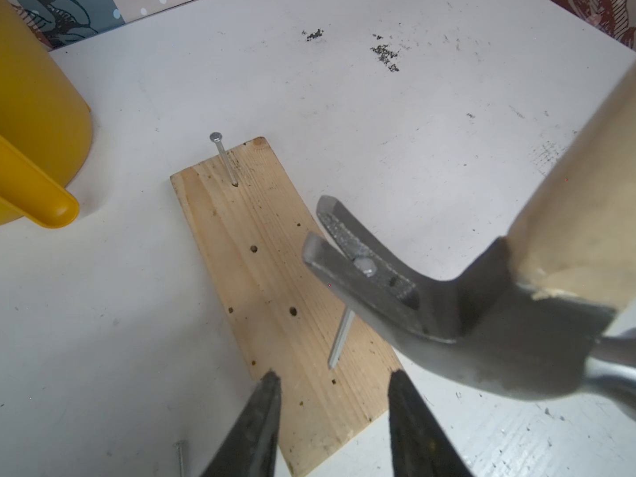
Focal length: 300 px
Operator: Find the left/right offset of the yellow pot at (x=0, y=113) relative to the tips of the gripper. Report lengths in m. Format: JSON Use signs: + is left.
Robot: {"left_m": 0.213}
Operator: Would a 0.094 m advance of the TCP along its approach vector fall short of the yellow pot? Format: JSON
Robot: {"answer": true}
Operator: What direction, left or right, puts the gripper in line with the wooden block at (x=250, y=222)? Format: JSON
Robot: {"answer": "left"}
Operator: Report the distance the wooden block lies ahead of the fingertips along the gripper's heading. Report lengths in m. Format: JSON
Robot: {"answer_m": 0.125}
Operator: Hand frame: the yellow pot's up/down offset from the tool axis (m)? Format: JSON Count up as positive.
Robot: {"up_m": 0.056}
